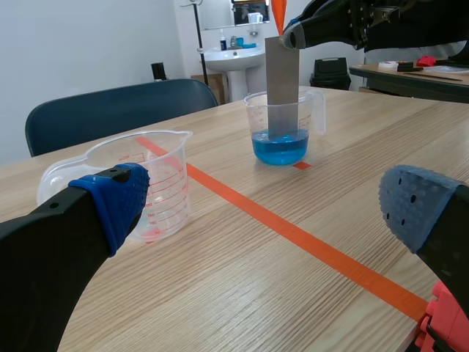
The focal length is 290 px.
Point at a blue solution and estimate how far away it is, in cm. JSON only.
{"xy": [286, 149], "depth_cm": 37.9}
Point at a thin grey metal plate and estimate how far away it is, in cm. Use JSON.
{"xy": [282, 60], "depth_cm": 35.0}
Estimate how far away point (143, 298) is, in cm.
21.6
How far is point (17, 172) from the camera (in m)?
0.467
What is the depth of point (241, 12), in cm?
256.7
